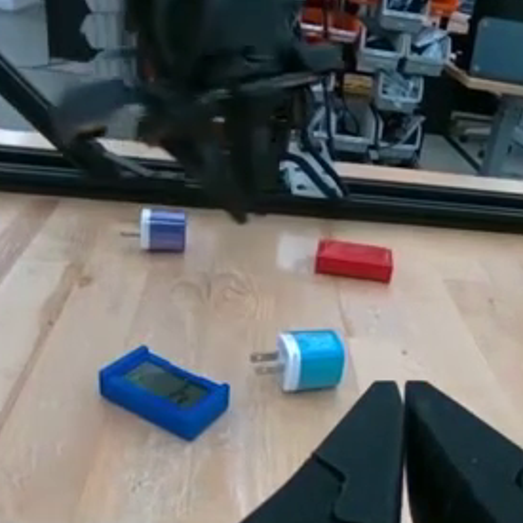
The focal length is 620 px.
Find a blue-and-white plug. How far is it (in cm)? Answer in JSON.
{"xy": [309, 356], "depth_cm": 34.9}
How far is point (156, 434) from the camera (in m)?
0.316
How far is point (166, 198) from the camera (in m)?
0.571
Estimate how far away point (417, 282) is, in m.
0.508
